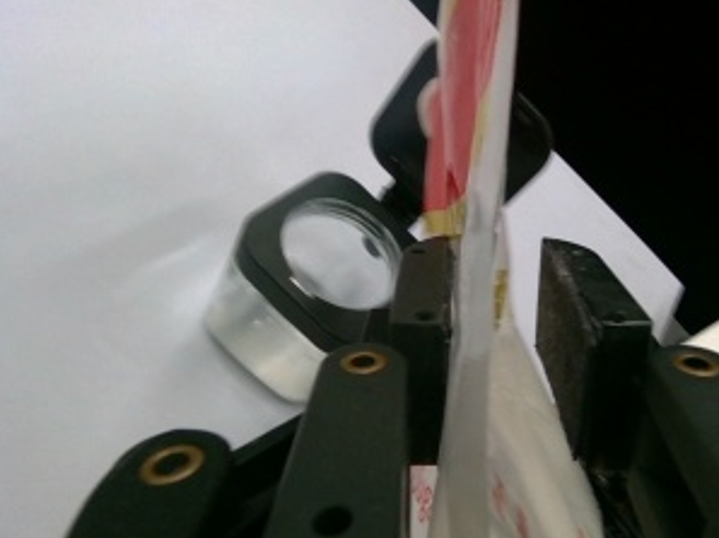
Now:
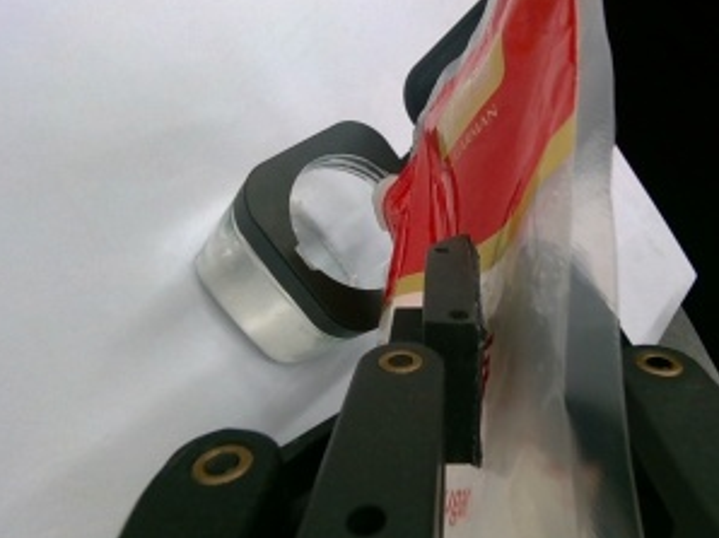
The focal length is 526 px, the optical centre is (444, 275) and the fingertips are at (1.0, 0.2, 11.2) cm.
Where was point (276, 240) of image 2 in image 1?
[274, 273]
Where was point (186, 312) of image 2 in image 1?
[202, 367]
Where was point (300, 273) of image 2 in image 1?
[300, 301]
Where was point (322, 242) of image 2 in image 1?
[318, 290]
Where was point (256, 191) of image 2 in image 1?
[250, 235]
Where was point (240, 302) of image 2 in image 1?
[249, 349]
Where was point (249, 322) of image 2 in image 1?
[260, 366]
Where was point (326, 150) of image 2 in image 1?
[309, 196]
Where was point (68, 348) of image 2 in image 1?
[97, 409]
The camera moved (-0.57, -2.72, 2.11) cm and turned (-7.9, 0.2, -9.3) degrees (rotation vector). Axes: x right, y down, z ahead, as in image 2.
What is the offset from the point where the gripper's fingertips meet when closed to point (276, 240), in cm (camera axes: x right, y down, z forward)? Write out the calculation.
Match in image 1: (274, 273)
Lens distortion: small
Without the rotation = (274, 273) rotated by (7.9, -0.2, 9.3) degrees = (278, 172)
Parallax in y = 172 − 240 = -68 px
Pixels from centre = 172 − 275 = -103 px
Depth = (focal length × move down − pixels from centre × move ahead) ÷ parallax = (526 × (-2.72) − (-103) × 2.11) ÷ (-68) = (-1430.72 − (-217.33)) ÷ (-68) = -1213.39 ÷ (-68) = 17.8 cm
Right of the camera = (x − centre x) × depth ÷ focal length = (276 − 444) × 17.8 ÷ 526 = -5.7 cm
Down from the camera = (y − centre y) × depth ÷ focal length = (240 − 275) × 17.8 ÷ 526 = -1.2 cm
Offset = (right, down, depth) − fingertips = (-5.7, -1.2, 17.8) − (1.0, 0.2, 11.2) = (-6.7, -1.4, 6.6) cm
Would the fingertips close on that exact spot? no
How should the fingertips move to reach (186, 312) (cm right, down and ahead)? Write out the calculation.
Match in image 1: (202, 367)
Lens distortion: small
Without the rotation = (202, 367) rotated by (7.9, -0.2, 9.3) degrees = (196, 254)
Parallax in y = 254 − 312 = -58 px
Pixels from centre = 254 − 275 = -21 px
Depth = (focal length × move down − pixels from centre × move ahead) ÷ parallax = (526 × (-2.72) − (-21) × 2.11) ÷ (-58) = (-1430.72 − (-44.31)) ÷ (-58) = -1386.41 ÷ (-58) = 23.9 cm
Right of the camera = (x − centre x) × depth ÷ focal length = (186 − 444) × 23.9 ÷ 526 = -11.7 cm
Down from the camera = (y − centre y) × depth ÷ focal length = (312 − 275) × 23.9 ÷ 526 = 1.7 cm
Offset = (right, down, depth) − fingertips = (-11.7, 1.7, 23.9) − (1.0, 0.2, 11.2) = (-12.7, 1.5, 12.7) cm
Would the fingertips close on that exact spot? no
